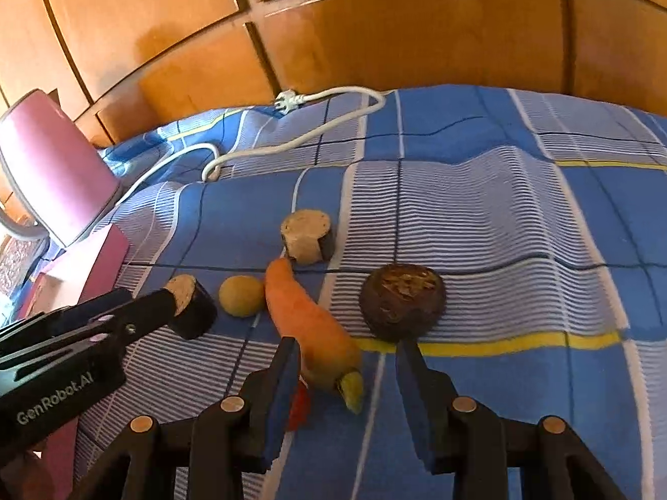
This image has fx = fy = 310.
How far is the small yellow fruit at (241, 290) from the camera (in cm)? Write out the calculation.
Real size: about 2.6 cm
Edge pixels: (241, 275), (241, 318)
Size in pixels = 318 - 275 = 43 px
Distance from the camera = focal length * real size / size in pixels = 310 * 2.6 / 43 = 18.7 cm
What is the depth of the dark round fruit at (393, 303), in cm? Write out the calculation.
Real size: about 4.3 cm
Edge pixels: (359, 309), (446, 294)
Size in pixels = sqrt((446 - 359)^2 + (309 - 294)^2) = 88 px
Distance from the camera = focal length * real size / size in pixels = 310 * 4.3 / 88 = 15.1 cm
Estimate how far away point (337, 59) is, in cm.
32.9
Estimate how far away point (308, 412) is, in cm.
13.1
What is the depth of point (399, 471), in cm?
10.7
